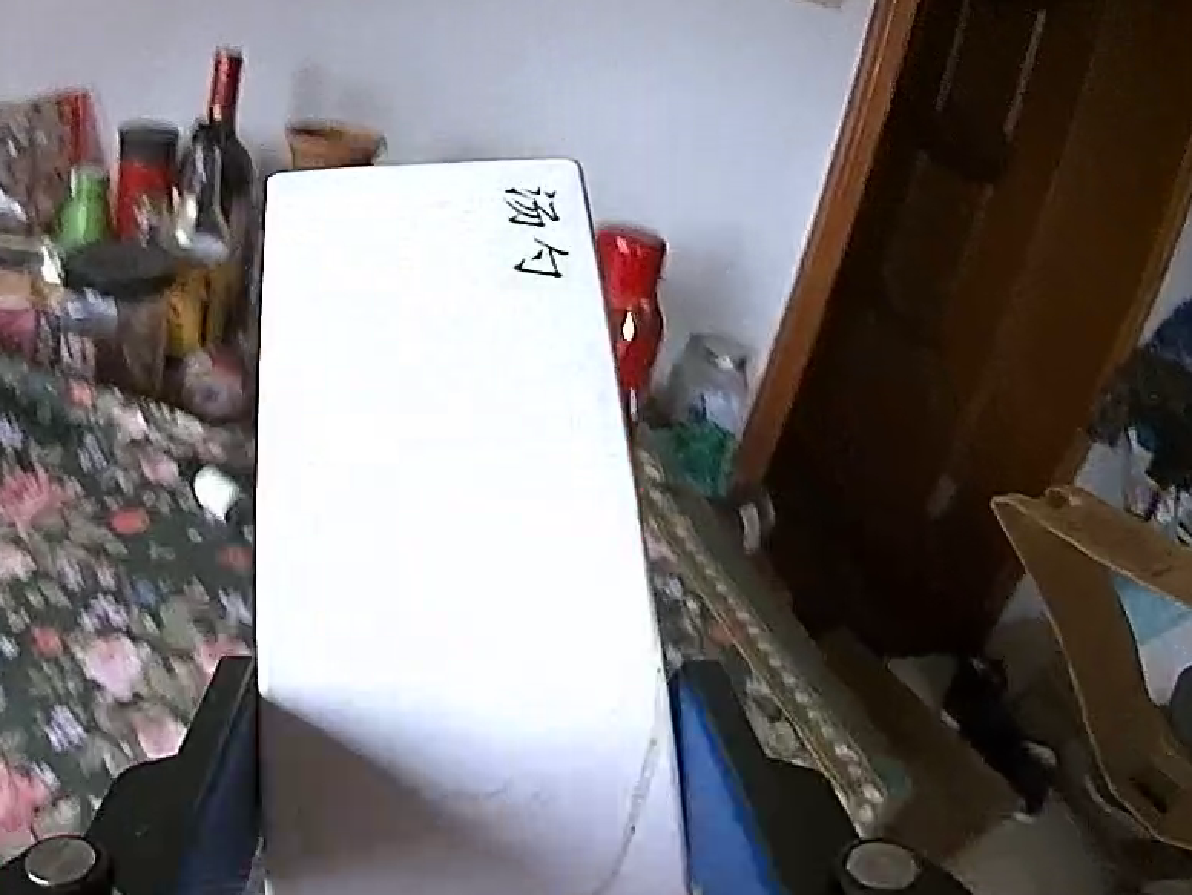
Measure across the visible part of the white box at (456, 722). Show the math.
Real span ≈ 4.8 cm
Edges: (262, 741), (667, 702)
Apparent span = √((667 - 262)² + (741 - 702)²) = 407 px
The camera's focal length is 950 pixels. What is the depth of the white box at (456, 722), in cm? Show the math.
Depth = focal length × real span / apparent span = 950 × 4.8 / 407 = 11.2 cm
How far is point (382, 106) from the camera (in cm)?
99.9
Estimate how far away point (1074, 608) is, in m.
0.172
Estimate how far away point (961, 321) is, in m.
1.833
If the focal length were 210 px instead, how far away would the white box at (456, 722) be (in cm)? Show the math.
Depth = focal length × real span / apparent span = 210 × 4.8 / 407 = 2.5 cm
